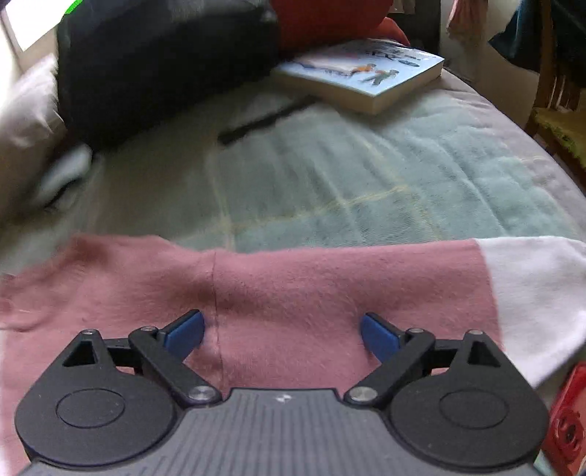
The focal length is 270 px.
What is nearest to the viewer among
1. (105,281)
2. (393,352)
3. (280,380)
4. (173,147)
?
(393,352)

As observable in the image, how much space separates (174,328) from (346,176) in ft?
0.666

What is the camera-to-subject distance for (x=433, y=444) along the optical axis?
38 mm

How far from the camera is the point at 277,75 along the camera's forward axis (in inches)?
14.52

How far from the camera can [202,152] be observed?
0.310 metres

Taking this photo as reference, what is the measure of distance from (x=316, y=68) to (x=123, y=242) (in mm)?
367

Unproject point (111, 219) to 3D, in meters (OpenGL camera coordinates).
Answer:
(-0.208, 0.039, -0.281)

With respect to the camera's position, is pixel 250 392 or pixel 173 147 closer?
pixel 250 392

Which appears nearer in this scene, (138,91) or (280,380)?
(280,380)

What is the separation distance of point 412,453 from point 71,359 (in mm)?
98

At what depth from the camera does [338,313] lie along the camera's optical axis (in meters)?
0.165

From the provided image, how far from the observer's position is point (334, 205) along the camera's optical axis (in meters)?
0.228

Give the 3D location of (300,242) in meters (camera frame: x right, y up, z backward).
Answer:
(0.013, 0.007, -0.211)

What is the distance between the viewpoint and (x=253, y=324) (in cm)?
16.8

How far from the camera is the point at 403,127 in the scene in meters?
0.281

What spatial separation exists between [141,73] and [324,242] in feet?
0.938

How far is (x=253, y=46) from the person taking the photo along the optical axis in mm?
277

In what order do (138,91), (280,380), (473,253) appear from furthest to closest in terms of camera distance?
1. (138,91)
2. (473,253)
3. (280,380)

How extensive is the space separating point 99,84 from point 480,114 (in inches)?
20.66

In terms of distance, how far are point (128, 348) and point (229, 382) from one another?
0.272ft

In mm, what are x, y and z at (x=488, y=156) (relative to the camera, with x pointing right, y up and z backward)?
(237, 110, -235)

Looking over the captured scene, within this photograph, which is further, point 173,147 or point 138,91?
point 173,147

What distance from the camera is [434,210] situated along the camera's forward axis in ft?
0.682
